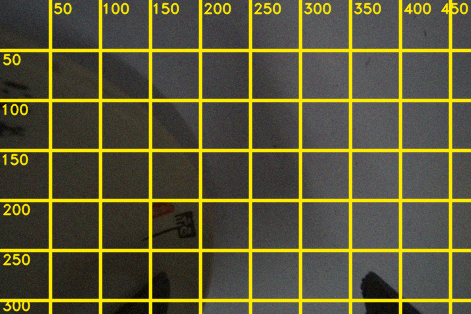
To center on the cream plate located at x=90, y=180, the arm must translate left.
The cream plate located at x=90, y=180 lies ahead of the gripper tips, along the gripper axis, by 1.0 centimeters.
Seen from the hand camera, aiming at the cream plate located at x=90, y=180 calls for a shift up.
